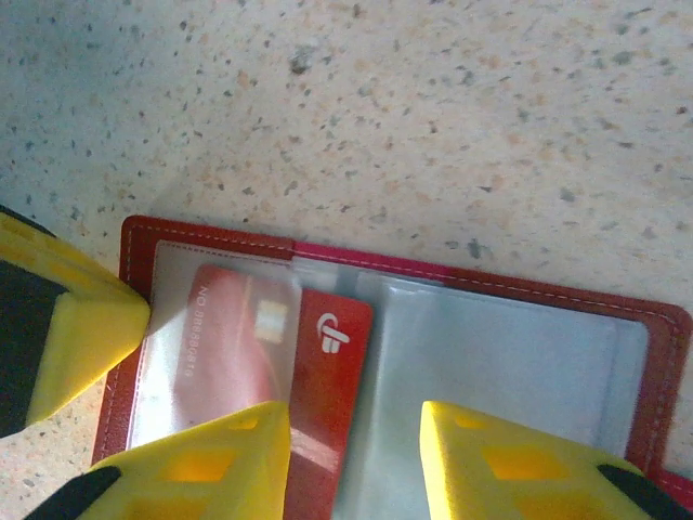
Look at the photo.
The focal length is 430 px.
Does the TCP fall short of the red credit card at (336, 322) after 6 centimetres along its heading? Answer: No
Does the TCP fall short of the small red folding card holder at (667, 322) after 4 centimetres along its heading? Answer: No
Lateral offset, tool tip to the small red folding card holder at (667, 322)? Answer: Roughly 77 millimetres to the right for the small red folding card holder at (667, 322).
